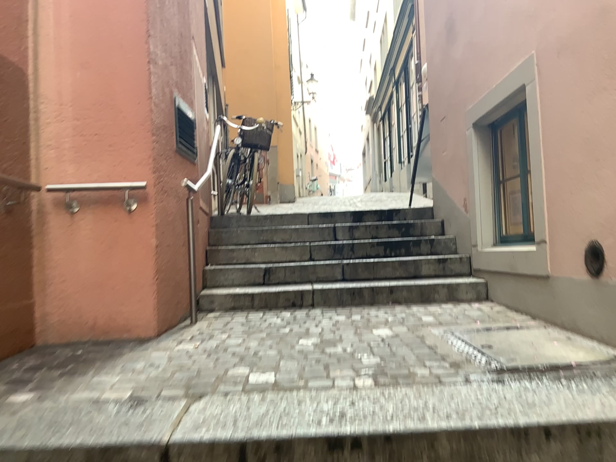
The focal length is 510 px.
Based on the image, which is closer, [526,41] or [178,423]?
[178,423]

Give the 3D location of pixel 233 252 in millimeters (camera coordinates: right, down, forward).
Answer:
(-599, 185, 4441)

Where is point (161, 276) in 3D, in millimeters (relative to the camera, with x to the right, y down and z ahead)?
(-811, 261, 2947)

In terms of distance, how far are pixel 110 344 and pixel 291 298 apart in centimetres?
139

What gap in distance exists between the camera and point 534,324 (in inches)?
109

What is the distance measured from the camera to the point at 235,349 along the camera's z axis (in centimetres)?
245

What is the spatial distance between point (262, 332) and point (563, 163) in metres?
1.79

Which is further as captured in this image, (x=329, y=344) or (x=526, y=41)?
(x=526, y=41)

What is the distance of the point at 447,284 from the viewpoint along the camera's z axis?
3.71 meters

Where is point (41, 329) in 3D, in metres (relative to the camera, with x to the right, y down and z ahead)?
(-1.39, 0.52, 2.73)

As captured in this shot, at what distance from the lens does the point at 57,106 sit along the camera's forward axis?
280cm

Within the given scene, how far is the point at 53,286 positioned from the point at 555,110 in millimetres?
2780

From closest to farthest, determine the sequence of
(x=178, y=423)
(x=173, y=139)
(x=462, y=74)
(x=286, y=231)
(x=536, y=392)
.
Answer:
(x=178, y=423) → (x=536, y=392) → (x=173, y=139) → (x=462, y=74) → (x=286, y=231)

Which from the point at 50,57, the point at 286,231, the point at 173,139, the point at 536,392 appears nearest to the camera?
the point at 536,392

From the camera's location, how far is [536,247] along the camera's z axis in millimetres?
2867

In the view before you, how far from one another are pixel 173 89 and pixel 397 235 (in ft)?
7.67

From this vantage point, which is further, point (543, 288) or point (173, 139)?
point (173, 139)

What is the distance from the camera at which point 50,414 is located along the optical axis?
5.49 ft

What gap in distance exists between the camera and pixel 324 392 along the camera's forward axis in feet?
5.85

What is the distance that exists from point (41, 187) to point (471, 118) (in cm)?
283

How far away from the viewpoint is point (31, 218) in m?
2.74

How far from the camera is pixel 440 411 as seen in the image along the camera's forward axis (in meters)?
1.56

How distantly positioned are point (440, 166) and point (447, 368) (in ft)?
9.61
